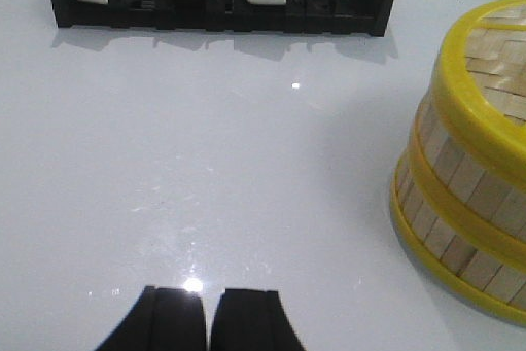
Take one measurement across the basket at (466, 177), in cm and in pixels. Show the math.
Actual size ≈ 20.9 cm
Opposite edges: (464, 15), (464, 295)
Size in pixels = 295 − 15 = 280 px
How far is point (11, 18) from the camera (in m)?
0.649
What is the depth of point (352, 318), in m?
0.379
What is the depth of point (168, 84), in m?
0.563
